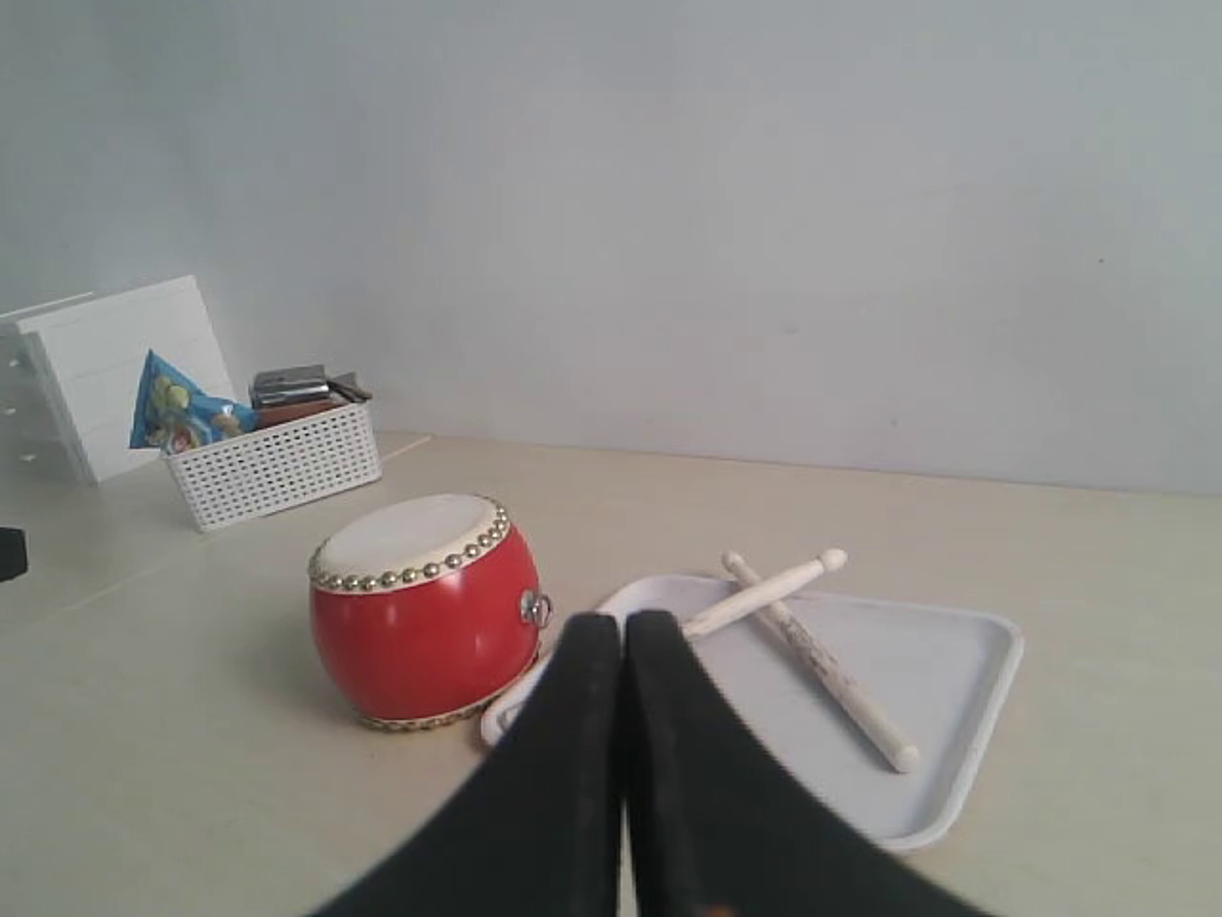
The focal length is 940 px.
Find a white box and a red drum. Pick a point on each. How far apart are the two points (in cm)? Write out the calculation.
White box: at (96, 362), depth ~ 127.2 cm
Red drum: at (422, 608), depth ~ 52.3 cm
Offset in the image plane ~ 61.1 cm
Depth offset = 127.2 - 52.3 = 74.9 cm
Straight-line distance = sqrt(offset in the image plane**2 + depth offset**2) = sqrt(61.1**2 + 74.9**2) = 96.7 cm
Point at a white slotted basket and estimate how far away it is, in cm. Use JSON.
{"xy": [268, 465], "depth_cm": 97.3}
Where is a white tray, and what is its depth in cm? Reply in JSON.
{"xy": [953, 698], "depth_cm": 47.6}
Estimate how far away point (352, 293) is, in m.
1.08
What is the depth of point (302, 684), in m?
0.62
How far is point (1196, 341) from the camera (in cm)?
58.1
